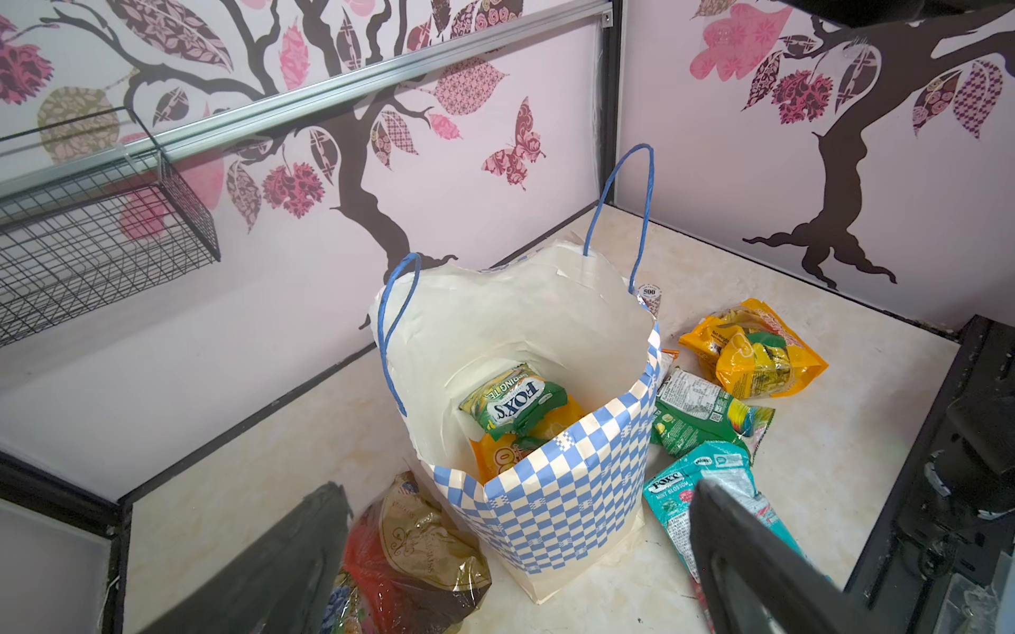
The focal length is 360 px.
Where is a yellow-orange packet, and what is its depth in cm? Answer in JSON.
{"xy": [756, 357], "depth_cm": 48.6}
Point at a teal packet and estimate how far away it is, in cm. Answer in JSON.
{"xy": [717, 460], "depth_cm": 43.3}
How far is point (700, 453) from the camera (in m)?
0.440
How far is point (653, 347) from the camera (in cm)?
29.3
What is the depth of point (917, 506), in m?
0.401
